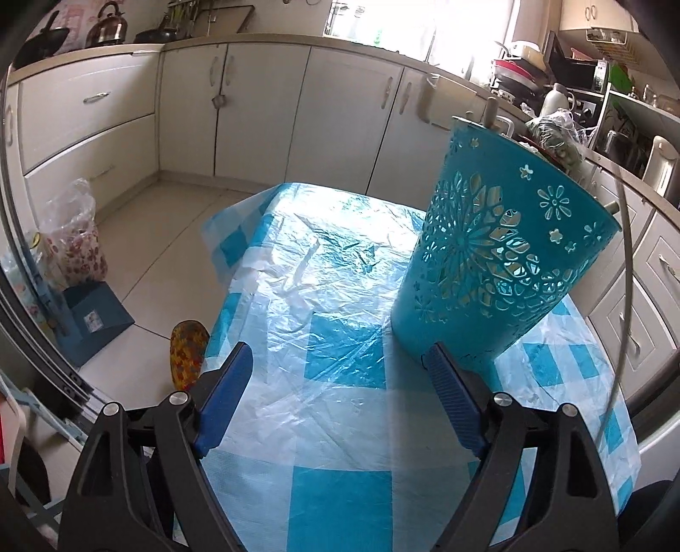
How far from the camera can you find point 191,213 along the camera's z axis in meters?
0.98

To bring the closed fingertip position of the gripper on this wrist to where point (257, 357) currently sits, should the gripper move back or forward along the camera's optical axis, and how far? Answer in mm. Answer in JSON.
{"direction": "forward", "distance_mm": 25}

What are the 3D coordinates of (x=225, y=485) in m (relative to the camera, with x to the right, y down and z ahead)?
(-0.057, 0.107, 0.091)

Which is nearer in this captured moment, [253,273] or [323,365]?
[323,365]

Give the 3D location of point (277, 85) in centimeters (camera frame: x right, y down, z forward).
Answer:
(-24.7, -77.0, 83.4)

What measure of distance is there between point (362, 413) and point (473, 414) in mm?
93

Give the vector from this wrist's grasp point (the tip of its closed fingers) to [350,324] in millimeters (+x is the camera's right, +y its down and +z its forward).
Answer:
(9, 3, 69)

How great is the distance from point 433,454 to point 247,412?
0.389 feet

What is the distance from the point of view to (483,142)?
0.322 feet

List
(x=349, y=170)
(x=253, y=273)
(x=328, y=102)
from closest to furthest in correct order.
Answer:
1. (x=253, y=273)
2. (x=328, y=102)
3. (x=349, y=170)

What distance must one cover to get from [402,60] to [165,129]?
3.683ft

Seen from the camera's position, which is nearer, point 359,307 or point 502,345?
point 502,345

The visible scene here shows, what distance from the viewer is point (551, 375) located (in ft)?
0.65

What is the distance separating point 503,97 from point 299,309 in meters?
1.42

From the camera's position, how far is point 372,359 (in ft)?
0.59

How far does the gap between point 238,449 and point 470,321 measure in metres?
0.15

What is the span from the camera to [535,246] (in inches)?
3.83

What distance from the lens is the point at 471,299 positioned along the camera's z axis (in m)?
0.13

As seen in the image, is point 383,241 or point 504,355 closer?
point 504,355

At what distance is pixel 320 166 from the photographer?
1.07m

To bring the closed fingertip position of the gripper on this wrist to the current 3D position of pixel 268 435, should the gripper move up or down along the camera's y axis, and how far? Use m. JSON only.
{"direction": "down", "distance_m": 0.053}

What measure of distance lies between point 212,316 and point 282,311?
573mm

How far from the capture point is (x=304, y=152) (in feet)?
3.39

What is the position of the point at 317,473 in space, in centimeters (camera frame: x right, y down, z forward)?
(-1.1, 10.7, 11.1)

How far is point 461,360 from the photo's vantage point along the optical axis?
6.34 inches

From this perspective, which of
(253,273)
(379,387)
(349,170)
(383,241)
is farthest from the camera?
(349,170)

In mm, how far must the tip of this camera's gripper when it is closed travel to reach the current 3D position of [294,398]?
48
